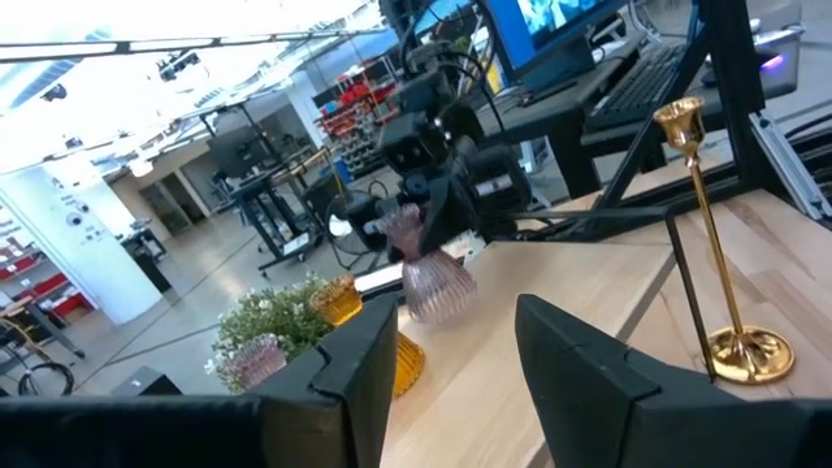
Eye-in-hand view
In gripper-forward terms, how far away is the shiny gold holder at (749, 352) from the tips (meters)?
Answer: 0.213 m
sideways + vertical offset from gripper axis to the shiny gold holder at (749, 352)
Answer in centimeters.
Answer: right by 27.8 cm, then down by 16.3 cm
